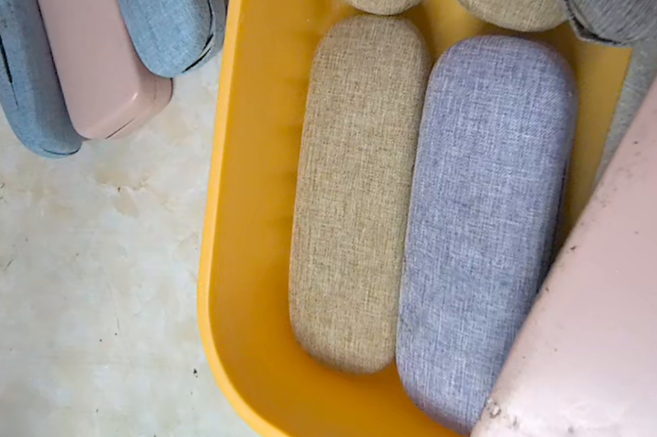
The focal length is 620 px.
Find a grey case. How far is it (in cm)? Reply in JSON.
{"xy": [497, 114], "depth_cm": 24.7}
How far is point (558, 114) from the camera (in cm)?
24.3
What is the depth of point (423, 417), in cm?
28.0
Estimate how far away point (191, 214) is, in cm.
39.2
